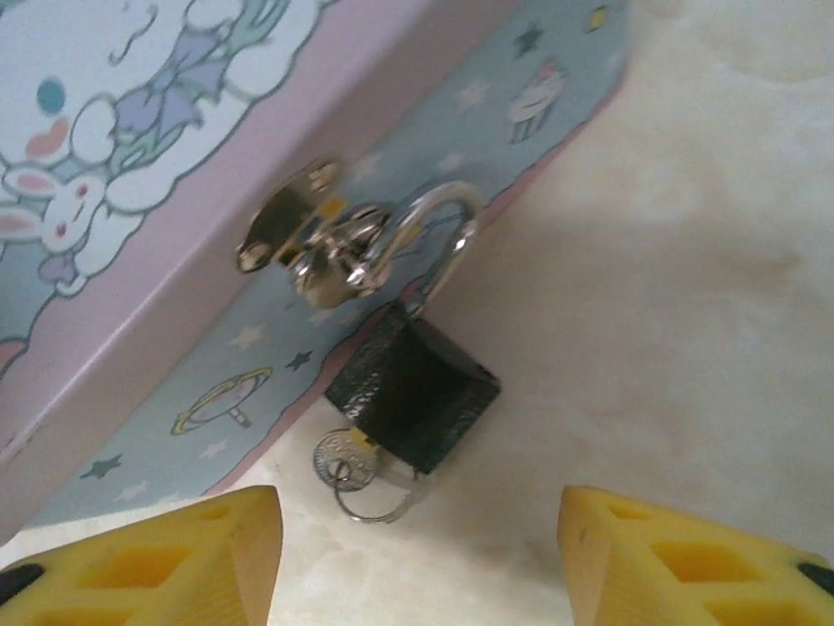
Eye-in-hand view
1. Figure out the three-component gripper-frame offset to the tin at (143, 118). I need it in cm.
4.1 cm to the left; 6.6 cm up; 1.2 cm forward
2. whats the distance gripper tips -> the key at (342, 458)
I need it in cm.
4.7 cm
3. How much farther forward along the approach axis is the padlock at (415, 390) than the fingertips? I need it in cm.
2.5 cm
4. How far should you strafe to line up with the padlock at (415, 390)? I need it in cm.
0.1 cm to the left
